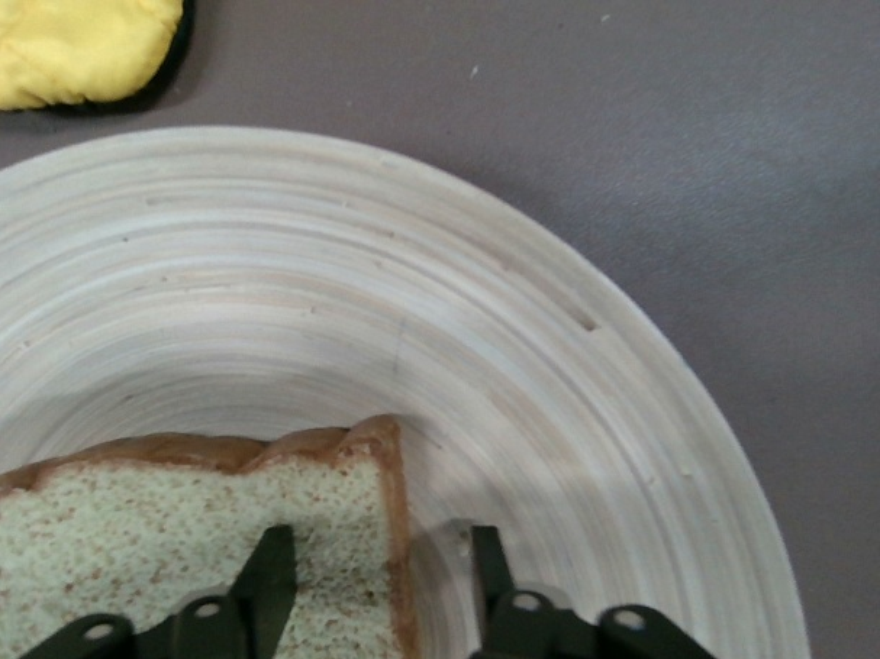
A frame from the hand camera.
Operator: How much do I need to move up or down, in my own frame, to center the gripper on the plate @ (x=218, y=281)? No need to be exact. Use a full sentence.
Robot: The up/down move of the end effector in its own frame that lines it up with the plate is 3 in up.
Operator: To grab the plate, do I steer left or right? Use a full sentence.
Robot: Relative to my fingers, the plate is on my left.
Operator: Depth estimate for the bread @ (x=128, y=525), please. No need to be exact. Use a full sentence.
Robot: Along the camera's viewing axis, the bread @ (x=128, y=525) is 6 in out.
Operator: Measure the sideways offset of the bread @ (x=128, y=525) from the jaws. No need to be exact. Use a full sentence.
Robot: The TCP must translate sideways to align with the bread @ (x=128, y=525), by 3 in to the left.
